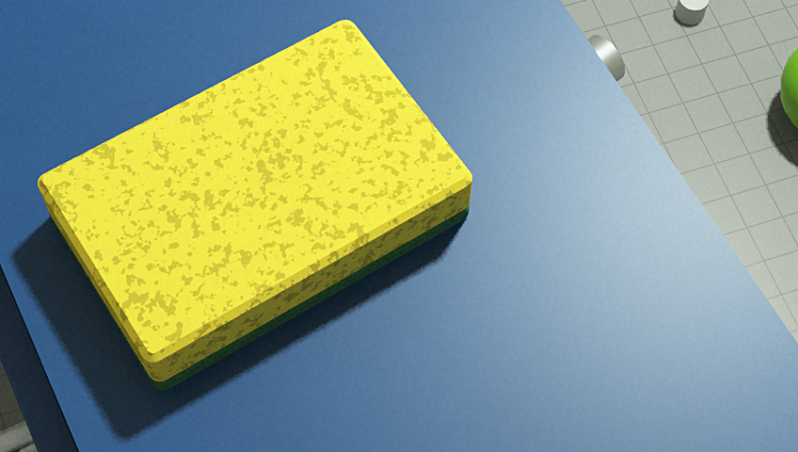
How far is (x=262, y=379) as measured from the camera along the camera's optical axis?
0.443 metres

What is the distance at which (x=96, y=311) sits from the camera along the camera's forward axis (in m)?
0.454

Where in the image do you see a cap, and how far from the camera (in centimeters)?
[691,10], 95.5 centimeters

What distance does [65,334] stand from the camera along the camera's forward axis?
1.476 ft

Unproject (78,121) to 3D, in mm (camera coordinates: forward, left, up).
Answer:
(487, 106, 35)

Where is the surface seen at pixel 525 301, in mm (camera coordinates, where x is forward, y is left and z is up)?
(456, -39, -24)

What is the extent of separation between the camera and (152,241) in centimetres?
43.8

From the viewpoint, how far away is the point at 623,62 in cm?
92.2

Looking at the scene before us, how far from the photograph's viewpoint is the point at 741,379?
1.458 ft

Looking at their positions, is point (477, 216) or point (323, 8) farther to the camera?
point (323, 8)

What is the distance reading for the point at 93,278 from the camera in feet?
1.429

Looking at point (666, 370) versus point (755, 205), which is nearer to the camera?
point (666, 370)

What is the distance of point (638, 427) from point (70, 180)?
18.7cm

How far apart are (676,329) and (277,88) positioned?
0.478ft

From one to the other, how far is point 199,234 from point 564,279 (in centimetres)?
11.5

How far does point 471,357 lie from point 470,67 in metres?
0.107

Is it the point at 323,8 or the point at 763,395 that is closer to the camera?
the point at 763,395

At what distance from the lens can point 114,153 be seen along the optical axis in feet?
1.486
